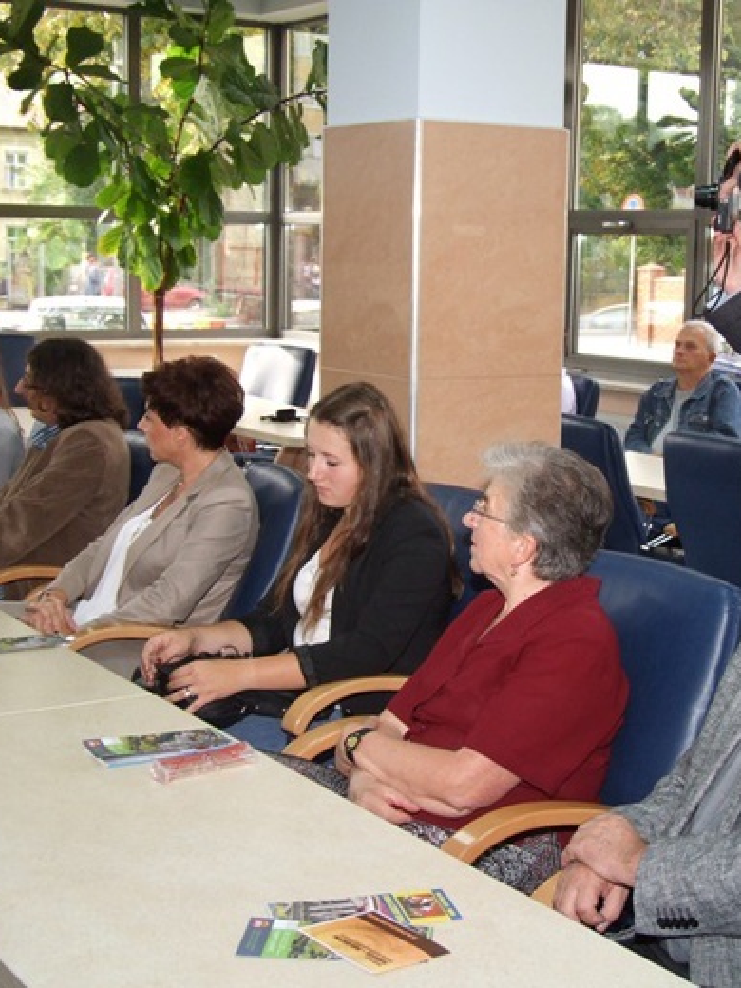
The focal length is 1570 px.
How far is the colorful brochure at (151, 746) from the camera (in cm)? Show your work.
Opposite edges: (93, 756), (241, 742)
Actual span ~ 22.5 cm
Span in the image = sqrt((241 - 93)**2 + (756 - 742)**2) = 149 px
Depth = focal length * actual span / span in the image = 1570 * 22.5 / 149 = 237.1 cm
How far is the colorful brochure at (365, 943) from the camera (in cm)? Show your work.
Opposite edges: (300, 928), (448, 952)
Actual span ~ 16.2 cm
Span in the image = sqrt((448 - 300)**2 + (952 - 928)**2) = 150 px
Depth = focal length * actual span / span in the image = 1570 * 16.2 / 150 = 169.6 cm
